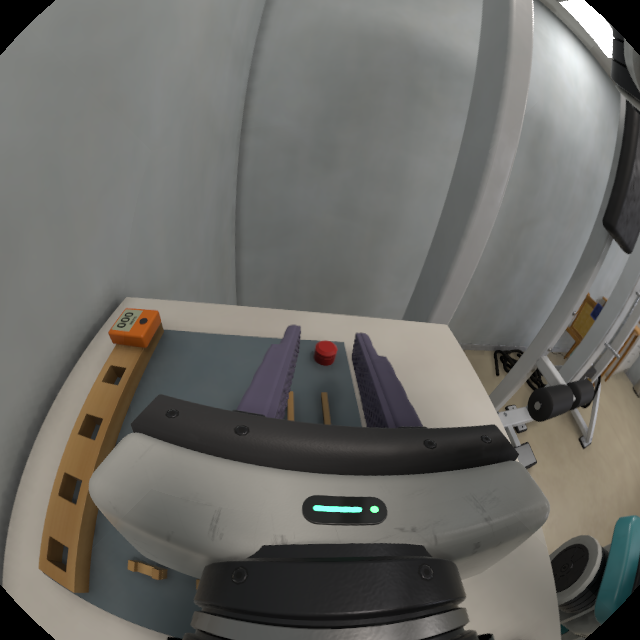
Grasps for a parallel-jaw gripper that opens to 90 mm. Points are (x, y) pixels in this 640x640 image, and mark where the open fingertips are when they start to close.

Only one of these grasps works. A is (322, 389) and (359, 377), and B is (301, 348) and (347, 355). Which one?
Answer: B

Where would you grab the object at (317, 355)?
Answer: [[304, 352], [344, 361]]

